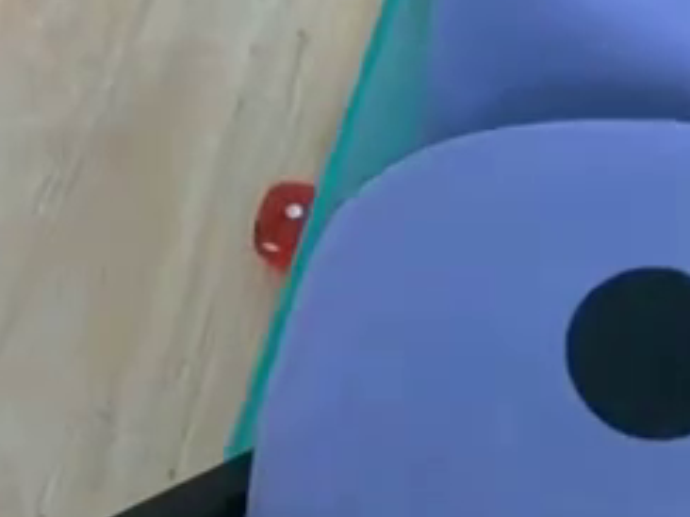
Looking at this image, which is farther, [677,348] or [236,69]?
[236,69]

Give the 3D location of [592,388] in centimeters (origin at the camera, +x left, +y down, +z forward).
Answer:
(-2.2, 1.2, 8.1)

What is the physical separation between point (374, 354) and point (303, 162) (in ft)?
0.408

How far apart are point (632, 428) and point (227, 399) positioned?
11.4cm

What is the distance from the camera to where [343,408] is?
0.283ft

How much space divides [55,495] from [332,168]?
0.273 ft

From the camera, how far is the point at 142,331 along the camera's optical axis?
0.190 meters

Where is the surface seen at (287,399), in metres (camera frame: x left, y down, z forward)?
(0.005, 0.013, 0.089)

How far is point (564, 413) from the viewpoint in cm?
8.1

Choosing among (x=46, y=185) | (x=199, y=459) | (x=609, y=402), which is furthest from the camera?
(x=46, y=185)

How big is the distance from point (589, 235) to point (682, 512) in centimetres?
2.7

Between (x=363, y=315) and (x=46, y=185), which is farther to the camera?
(x=46, y=185)

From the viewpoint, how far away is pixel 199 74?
8.60 inches

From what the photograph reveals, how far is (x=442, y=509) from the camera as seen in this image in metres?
0.081

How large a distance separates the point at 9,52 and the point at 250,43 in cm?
5.0

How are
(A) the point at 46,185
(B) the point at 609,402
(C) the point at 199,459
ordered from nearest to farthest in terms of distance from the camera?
(B) the point at 609,402 → (C) the point at 199,459 → (A) the point at 46,185

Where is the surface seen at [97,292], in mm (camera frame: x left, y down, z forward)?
(47, 7, 195)

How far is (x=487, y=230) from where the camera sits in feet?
0.287

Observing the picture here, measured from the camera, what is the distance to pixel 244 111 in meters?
0.214

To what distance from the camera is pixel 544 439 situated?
81 millimetres

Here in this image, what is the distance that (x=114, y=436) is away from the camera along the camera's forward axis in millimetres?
181

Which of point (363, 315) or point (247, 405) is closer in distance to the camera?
point (363, 315)
